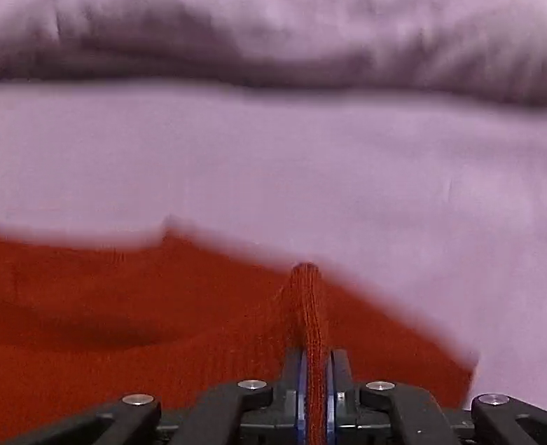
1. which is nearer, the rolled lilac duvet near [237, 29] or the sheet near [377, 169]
the sheet
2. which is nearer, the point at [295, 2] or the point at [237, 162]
the point at [237, 162]
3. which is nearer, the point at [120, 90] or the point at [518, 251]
the point at [518, 251]
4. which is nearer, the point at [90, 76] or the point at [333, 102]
the point at [333, 102]
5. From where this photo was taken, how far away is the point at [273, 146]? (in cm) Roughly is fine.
around 49 centimetres
